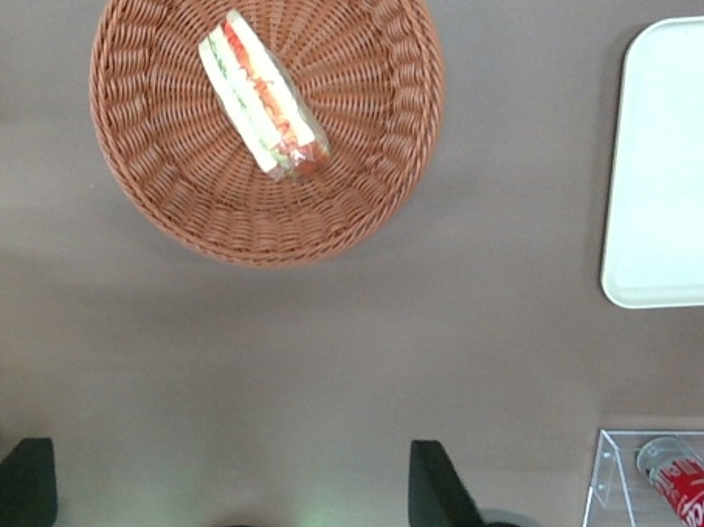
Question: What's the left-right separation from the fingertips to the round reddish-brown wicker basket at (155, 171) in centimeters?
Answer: left by 10.1

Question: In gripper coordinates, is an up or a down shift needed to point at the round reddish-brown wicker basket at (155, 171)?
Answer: up

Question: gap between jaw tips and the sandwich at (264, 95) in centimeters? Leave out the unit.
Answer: 33.8

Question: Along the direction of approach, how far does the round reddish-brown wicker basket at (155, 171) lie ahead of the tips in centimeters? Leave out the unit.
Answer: 40.4

